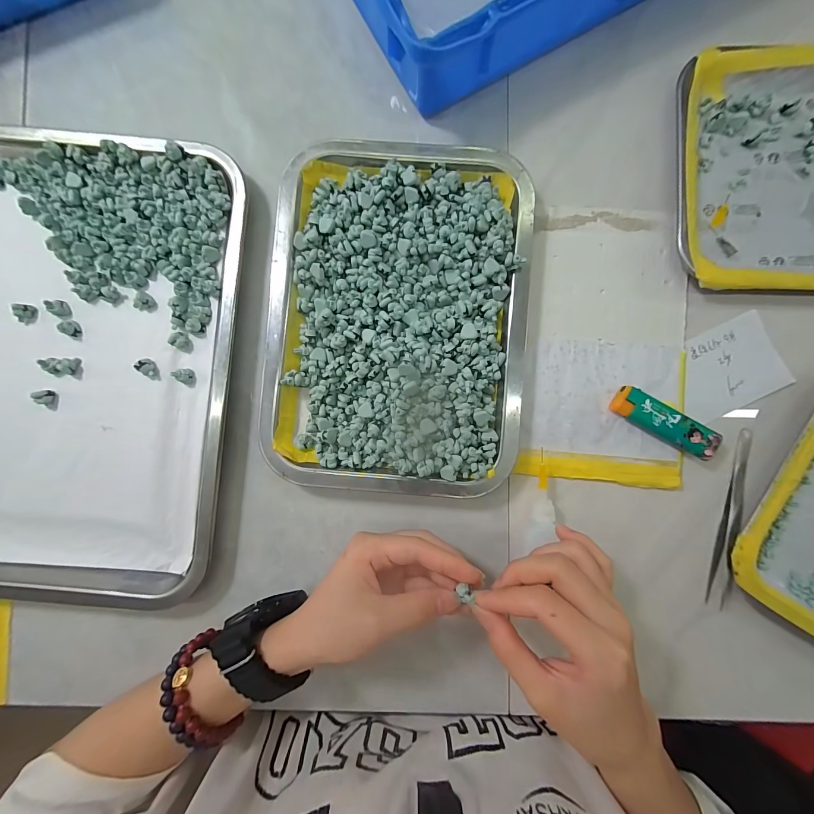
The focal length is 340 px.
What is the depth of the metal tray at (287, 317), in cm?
26.0
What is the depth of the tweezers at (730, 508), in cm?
26.2
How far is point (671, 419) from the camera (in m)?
0.253
